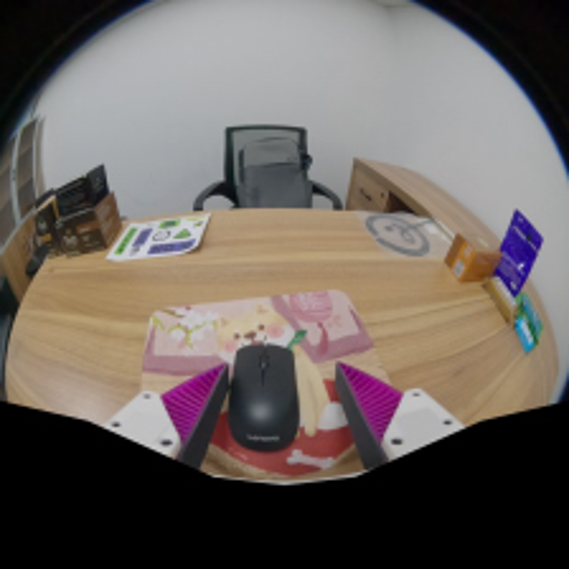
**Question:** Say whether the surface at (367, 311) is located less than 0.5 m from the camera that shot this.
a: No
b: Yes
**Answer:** b

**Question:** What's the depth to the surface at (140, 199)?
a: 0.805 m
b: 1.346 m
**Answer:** b

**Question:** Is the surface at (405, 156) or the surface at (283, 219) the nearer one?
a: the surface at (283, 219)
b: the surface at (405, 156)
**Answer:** a

